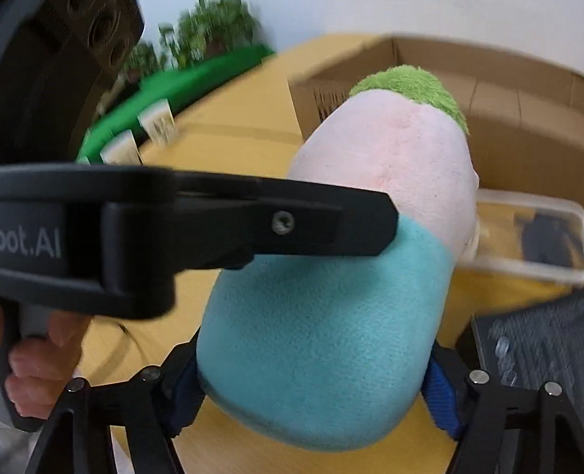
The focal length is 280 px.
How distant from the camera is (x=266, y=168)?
36.1 cm

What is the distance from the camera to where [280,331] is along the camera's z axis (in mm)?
84

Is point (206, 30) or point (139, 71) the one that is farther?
point (139, 71)

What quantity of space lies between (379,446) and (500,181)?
0.30 metres

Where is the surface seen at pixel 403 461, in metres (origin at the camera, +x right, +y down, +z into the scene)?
(0.068, 0.145, 0.126)

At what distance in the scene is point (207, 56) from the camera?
3.754ft

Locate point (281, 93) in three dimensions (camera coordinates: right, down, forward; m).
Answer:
(-0.026, -0.307, 0.547)

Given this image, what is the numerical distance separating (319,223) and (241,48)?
1.50 m

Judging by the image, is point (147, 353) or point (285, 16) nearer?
point (147, 353)

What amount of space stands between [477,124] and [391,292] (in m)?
0.27

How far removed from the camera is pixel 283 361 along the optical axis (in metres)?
0.08

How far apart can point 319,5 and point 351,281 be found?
1.30 metres

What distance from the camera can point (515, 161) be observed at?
0.771 feet

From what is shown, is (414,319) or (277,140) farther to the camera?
(277,140)

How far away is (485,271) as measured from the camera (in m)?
0.20

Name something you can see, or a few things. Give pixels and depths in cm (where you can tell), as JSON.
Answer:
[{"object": "clear plastic container", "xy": [537, 239]}, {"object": "plush pig", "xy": [326, 317], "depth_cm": 8.2}, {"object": "black box", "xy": [551, 358]}]

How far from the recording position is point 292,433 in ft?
0.25

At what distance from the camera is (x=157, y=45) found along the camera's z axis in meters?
1.53
